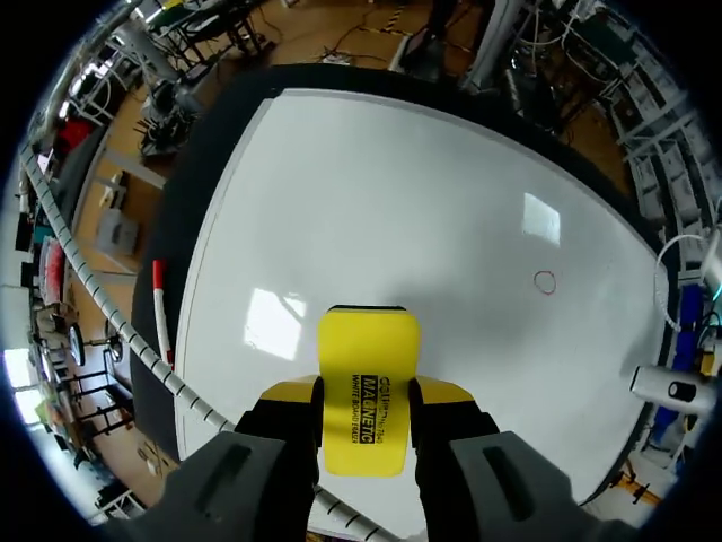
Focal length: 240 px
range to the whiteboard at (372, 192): 217 millimeters.
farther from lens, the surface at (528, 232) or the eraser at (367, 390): The surface at (528, 232).
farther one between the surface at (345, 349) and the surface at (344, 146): The surface at (344, 146).
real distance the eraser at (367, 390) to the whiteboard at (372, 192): 177 millimeters.
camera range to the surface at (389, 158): 220 millimeters.
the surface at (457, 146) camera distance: 219 millimeters.
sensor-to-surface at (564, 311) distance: 203 millimeters.
